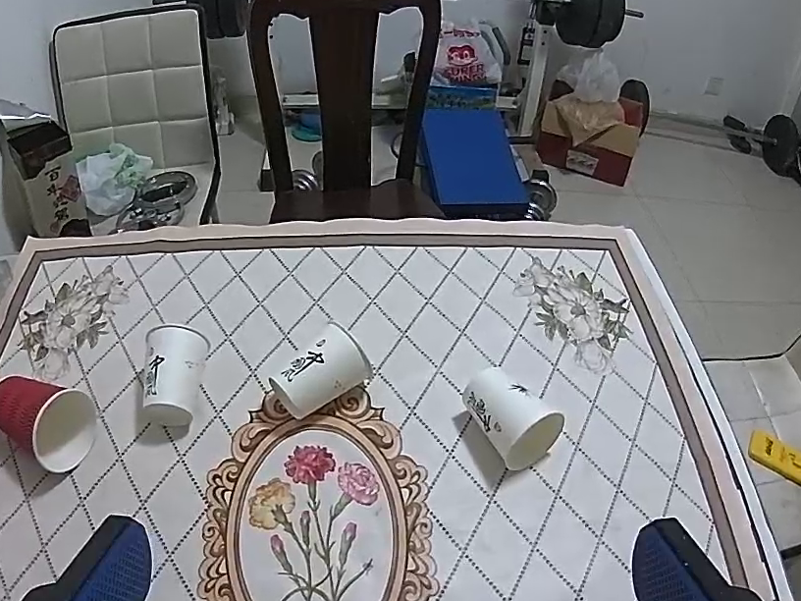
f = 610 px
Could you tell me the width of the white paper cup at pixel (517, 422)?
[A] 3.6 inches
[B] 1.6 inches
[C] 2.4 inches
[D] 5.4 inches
C
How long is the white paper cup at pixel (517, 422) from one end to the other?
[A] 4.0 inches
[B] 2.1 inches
A
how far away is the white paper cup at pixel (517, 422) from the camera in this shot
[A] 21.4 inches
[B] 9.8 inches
A
